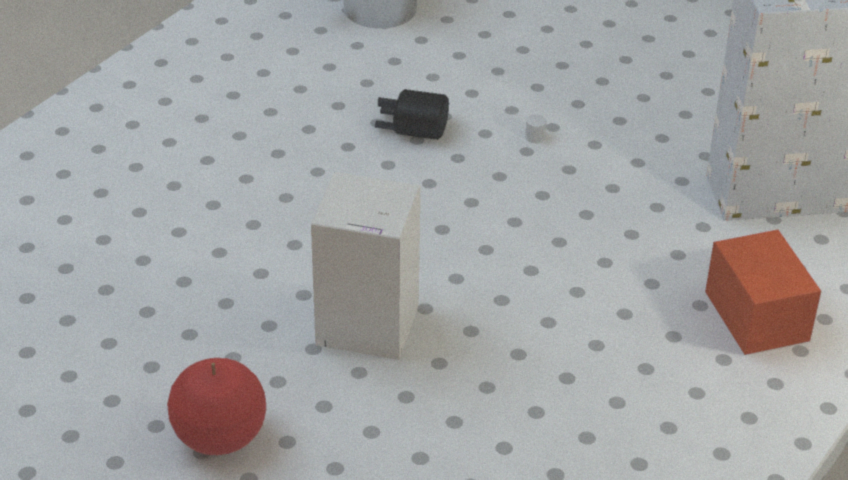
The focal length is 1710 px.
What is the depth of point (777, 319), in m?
1.33
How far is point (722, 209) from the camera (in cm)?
147.1
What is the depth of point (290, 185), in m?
1.50
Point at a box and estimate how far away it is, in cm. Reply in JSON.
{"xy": [762, 291], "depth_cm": 131.9}
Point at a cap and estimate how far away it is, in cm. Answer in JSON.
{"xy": [535, 128], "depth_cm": 153.8}
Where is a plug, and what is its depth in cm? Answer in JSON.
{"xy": [415, 114], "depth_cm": 153.0}
